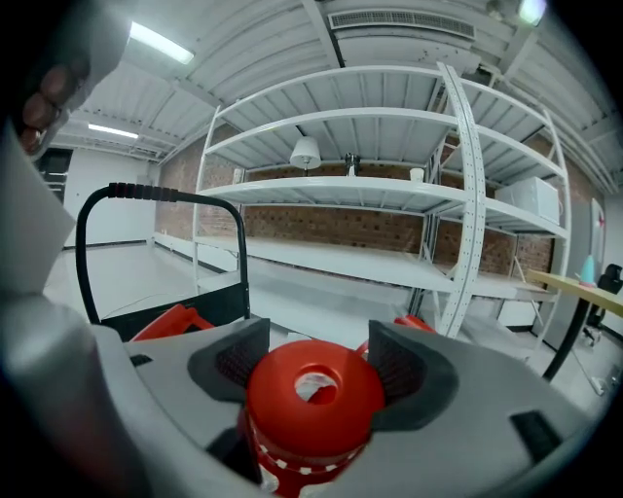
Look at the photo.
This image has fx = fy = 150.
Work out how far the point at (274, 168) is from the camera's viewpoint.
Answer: 163.2cm
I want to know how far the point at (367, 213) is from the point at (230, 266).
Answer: 192.3cm
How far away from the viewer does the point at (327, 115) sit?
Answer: 67.7cm
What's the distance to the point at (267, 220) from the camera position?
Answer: 170.8cm
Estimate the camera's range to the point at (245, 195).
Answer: 115.8cm
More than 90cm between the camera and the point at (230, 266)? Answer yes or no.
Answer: Yes
